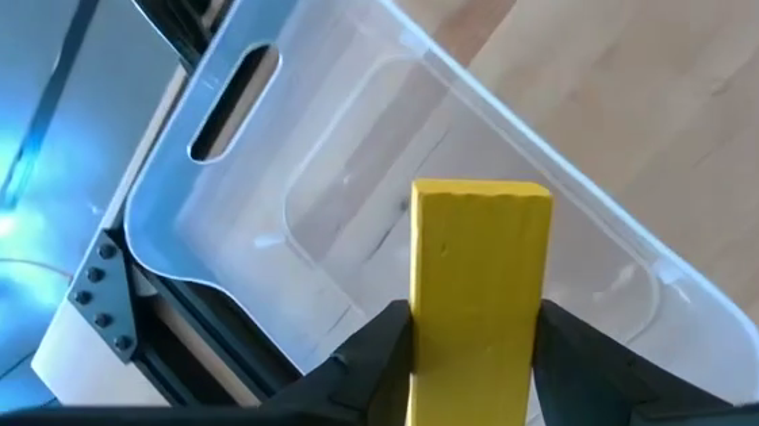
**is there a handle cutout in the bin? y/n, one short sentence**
Yes, there's a slot cut into one end of the bin.

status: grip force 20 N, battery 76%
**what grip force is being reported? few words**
20 N

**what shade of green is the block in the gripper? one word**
Yellow

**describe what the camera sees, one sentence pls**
A gripper with black fingers holds a yellow rectangular block over a clear plastic bin on a wooden surface, with a black frame and a bluish shiny area to the left.

